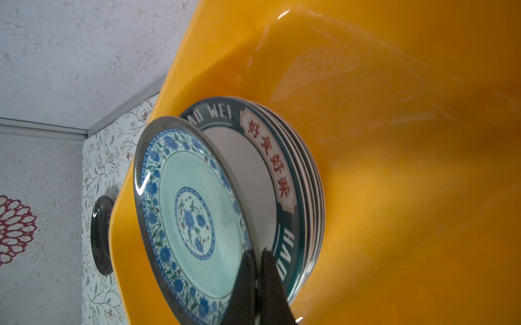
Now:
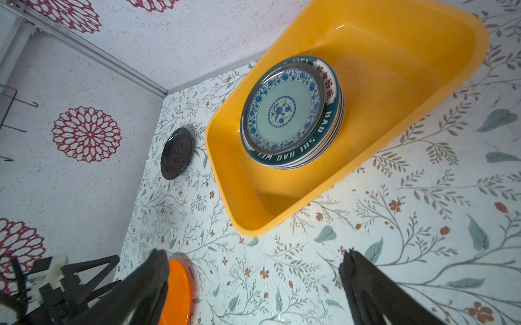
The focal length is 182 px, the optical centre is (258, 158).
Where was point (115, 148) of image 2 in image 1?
[30, 234]
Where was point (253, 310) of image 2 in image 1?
out of view
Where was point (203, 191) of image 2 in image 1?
hidden
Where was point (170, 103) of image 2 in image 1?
[90, 153]
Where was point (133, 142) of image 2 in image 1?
[58, 214]
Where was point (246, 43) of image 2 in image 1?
[153, 57]
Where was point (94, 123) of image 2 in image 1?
out of view
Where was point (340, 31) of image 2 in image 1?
[285, 23]
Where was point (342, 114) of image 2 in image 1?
[320, 220]
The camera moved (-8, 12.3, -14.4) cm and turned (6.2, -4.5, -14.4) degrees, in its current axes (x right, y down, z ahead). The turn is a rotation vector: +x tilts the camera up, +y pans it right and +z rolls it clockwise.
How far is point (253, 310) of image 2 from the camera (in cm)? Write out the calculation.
Same point in image 1: out of view, so can't triangulate
Estimated depth ≈ 29.9 cm
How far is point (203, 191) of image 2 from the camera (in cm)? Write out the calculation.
Same point in image 1: hidden, so can't triangulate
Estimated depth ≈ 44.7 cm
